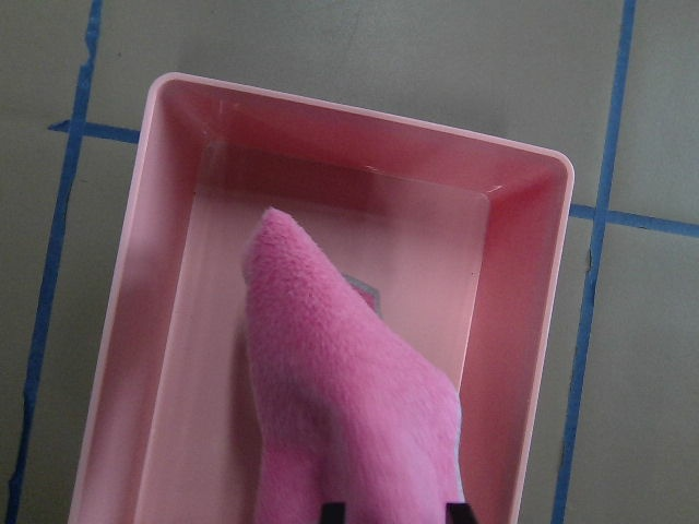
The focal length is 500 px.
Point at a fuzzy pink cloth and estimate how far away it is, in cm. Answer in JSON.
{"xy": [338, 403], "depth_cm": 19.5}
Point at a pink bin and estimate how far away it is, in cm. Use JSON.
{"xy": [164, 273], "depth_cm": 34.1}
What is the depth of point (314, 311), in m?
0.22
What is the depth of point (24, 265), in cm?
36.2
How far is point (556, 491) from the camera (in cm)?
39.9
